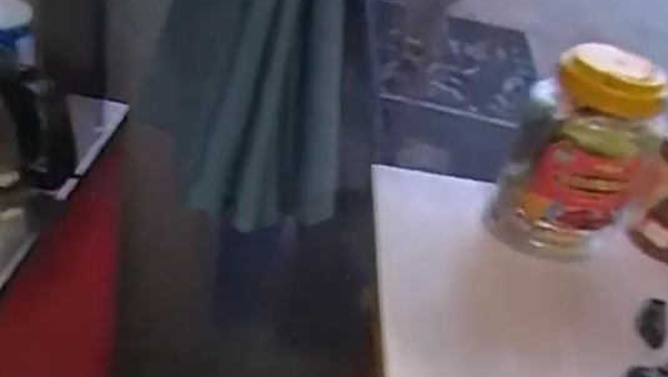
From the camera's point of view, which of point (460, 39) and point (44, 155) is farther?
point (460, 39)

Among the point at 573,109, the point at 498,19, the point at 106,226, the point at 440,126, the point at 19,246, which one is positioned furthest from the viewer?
the point at 498,19

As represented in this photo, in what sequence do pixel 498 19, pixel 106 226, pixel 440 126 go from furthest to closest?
pixel 498 19, pixel 440 126, pixel 106 226

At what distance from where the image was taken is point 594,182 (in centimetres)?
56.3

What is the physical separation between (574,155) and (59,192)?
43.1 centimetres

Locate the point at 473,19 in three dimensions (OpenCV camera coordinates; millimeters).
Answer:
(267, -324, 1365)

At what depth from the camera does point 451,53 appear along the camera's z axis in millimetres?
1427

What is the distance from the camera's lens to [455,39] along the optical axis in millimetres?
1394

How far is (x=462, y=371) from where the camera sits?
553 mm

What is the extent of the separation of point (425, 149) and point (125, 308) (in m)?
0.57

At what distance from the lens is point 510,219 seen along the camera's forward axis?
24.26 inches

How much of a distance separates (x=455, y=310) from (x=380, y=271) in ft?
0.23

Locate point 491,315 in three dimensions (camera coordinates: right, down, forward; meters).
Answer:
(0.127, 0.103, 0.577)

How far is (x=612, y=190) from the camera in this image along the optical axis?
0.57 m

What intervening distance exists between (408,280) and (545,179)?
0.14 meters

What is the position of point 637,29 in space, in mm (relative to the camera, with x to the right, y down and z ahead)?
(602, -316, 1412)

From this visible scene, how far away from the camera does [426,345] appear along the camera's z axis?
1.816ft

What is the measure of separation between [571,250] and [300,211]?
485mm

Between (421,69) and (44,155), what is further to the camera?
(421,69)

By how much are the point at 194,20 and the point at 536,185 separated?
54.6 centimetres

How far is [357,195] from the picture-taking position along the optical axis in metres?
1.03

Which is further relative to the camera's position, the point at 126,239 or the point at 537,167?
the point at 126,239

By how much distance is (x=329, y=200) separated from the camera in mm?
1017
